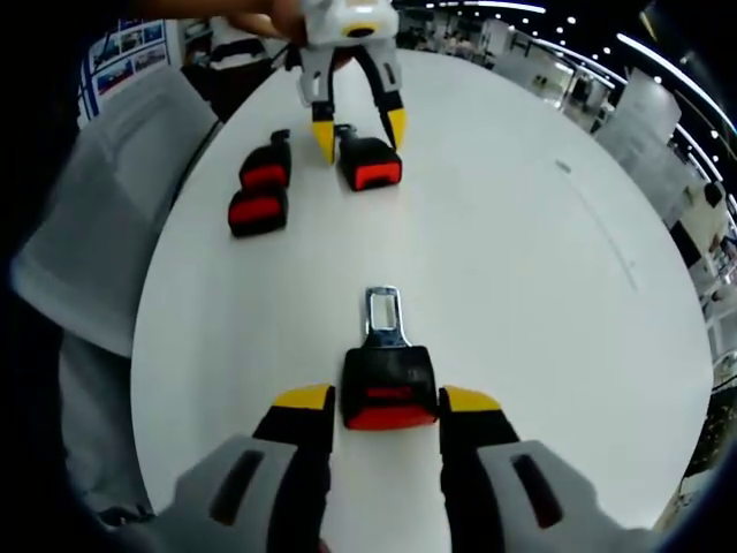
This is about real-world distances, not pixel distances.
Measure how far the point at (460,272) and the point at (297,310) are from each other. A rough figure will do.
~122 millimetres

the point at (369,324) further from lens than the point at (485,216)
no

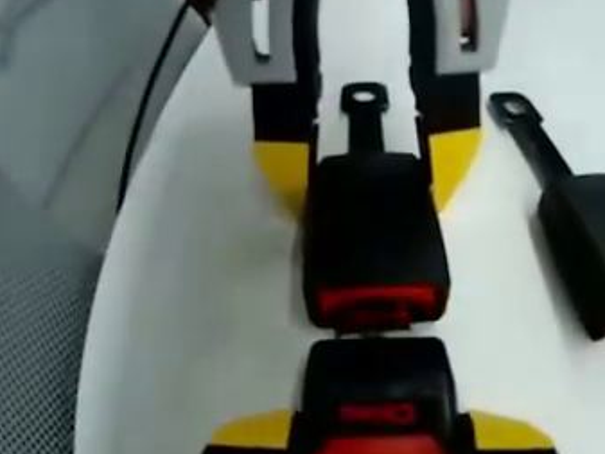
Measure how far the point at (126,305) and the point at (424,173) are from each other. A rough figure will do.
~146 millimetres

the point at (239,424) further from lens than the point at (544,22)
no

